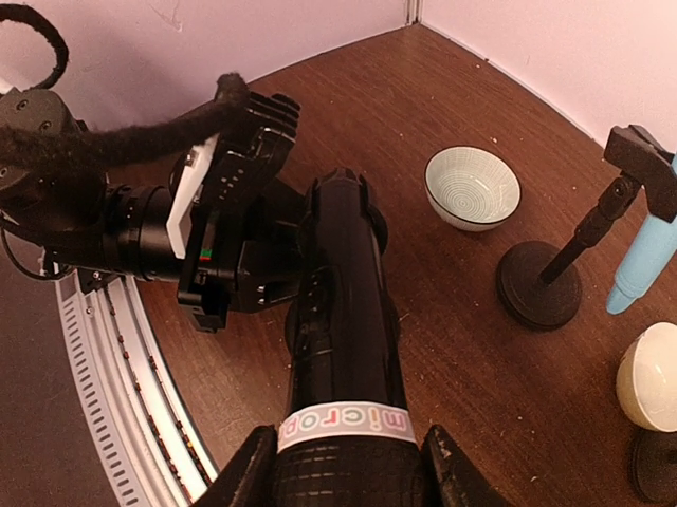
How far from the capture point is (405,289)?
1.241 ft

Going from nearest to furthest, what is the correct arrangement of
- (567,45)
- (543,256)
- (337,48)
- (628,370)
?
1. (628,370)
2. (543,256)
3. (567,45)
4. (337,48)

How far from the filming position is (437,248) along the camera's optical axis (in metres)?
0.40

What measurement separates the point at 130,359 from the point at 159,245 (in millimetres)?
261

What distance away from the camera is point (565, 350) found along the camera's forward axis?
332mm

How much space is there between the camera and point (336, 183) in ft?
0.57

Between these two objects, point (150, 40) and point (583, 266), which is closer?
point (583, 266)

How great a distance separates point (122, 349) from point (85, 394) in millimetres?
76

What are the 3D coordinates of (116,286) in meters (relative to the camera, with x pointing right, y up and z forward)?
(-0.288, -0.045, 0.393)

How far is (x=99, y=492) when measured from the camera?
0.874 ft

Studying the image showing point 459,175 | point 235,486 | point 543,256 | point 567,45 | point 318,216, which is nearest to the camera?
point 235,486

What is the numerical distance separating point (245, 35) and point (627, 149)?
0.62 m

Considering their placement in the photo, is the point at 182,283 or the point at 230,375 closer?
the point at 182,283

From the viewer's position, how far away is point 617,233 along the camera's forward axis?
1.311ft

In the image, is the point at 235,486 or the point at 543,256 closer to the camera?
the point at 235,486

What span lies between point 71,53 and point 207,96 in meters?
0.28

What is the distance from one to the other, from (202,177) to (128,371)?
0.33 metres

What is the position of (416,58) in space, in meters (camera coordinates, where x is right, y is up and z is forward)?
(0.137, 0.363, 0.601)

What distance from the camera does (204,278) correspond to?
0.17m

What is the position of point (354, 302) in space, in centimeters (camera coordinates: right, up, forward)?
(0.3, -1.6, 10.9)

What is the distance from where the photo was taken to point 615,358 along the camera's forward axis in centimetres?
31.9

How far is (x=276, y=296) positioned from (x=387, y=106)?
421 mm

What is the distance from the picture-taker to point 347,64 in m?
0.59
